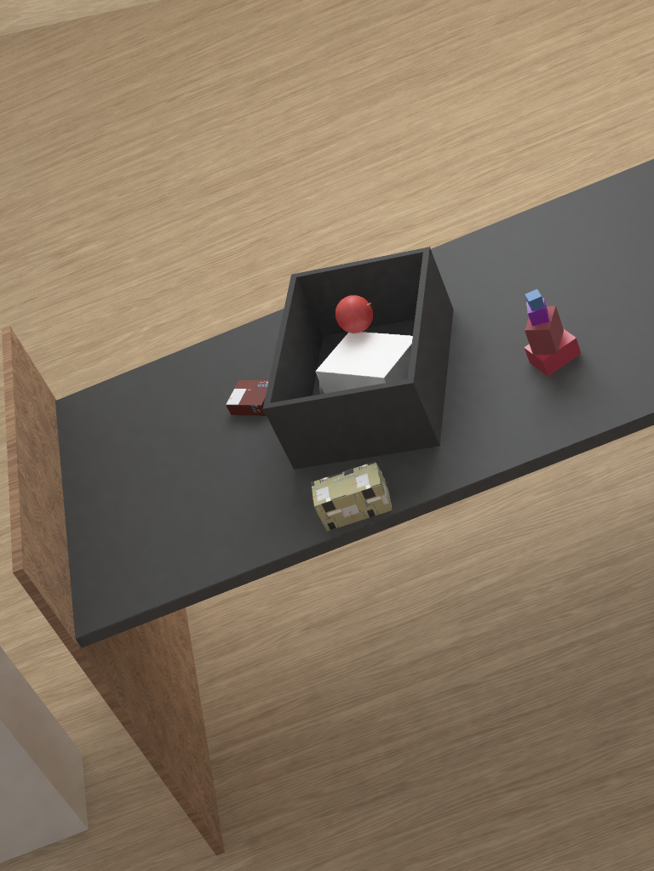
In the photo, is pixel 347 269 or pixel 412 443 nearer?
pixel 412 443

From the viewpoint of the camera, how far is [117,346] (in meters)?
5.021

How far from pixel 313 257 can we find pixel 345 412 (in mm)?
2015

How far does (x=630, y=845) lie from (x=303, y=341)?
1203 millimetres

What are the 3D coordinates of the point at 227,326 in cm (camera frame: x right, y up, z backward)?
(-30.0, 33.1, -490.1)

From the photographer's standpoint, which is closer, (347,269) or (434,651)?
(347,269)

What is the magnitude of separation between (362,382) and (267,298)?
1.852 m

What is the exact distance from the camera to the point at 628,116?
496.7 centimetres

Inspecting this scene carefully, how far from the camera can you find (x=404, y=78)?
557.2 centimetres

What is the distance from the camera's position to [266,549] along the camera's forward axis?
3049 millimetres

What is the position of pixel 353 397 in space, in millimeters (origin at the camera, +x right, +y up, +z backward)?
(50, 71, -3024)

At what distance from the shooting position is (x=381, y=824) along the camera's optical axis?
3.445 meters

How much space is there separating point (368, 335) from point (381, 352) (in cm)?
7.8

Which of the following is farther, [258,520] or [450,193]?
[450,193]

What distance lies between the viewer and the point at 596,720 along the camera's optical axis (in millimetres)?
3445

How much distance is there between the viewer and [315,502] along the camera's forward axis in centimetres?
298.8

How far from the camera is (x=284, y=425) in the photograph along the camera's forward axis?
3099 mm
